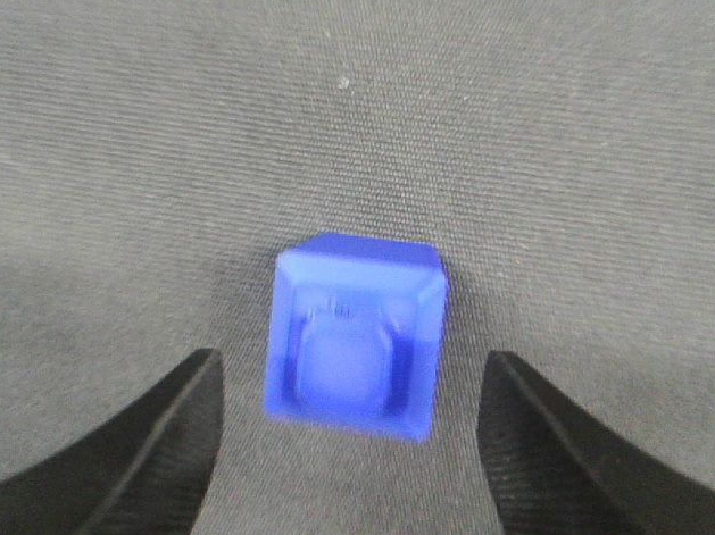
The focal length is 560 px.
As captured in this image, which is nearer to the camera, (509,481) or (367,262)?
(509,481)

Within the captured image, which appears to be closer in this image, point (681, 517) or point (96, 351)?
point (681, 517)

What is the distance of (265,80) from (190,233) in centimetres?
6.8

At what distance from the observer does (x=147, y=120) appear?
22.3cm

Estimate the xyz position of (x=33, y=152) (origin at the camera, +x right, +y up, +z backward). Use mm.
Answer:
(-132, 47, -230)

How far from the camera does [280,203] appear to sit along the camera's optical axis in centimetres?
22.2

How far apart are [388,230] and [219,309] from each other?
0.248ft

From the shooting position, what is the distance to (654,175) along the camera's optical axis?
8.08 inches

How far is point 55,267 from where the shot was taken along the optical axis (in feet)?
0.771

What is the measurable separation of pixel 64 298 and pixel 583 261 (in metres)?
0.208

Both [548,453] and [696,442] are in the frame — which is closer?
[548,453]

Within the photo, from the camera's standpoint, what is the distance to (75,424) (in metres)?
0.243

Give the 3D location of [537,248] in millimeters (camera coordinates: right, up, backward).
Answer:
(68, 7, -213)

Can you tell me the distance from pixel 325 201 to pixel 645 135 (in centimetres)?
11.9

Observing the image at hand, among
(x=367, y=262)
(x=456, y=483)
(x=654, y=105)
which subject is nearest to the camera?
(x=367, y=262)

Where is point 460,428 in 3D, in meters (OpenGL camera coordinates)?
(0.041, -0.063, -0.224)

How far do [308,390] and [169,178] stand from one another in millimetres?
124

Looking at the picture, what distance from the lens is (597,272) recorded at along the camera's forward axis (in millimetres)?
211

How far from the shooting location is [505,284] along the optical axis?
8.48 inches

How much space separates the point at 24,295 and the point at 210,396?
171 millimetres

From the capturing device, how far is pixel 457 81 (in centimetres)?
20.9

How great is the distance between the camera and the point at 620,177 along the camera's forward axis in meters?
0.207

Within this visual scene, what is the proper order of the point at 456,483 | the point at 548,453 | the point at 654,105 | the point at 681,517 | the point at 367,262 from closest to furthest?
the point at 681,517
the point at 548,453
the point at 367,262
the point at 654,105
the point at 456,483
